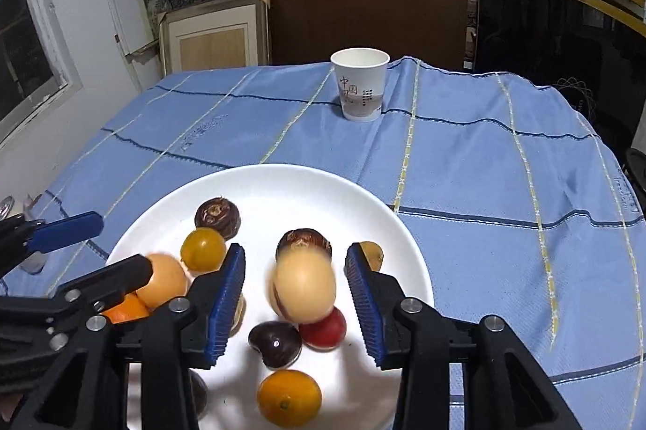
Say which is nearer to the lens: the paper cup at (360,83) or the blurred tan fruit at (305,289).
The blurred tan fruit, I think.
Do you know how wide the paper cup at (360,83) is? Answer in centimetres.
The paper cup at (360,83): about 5.9 centimetres.
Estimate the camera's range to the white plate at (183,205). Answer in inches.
10.1 inches.
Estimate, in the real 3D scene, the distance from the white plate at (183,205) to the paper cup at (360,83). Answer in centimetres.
Around 23.9 centimetres.
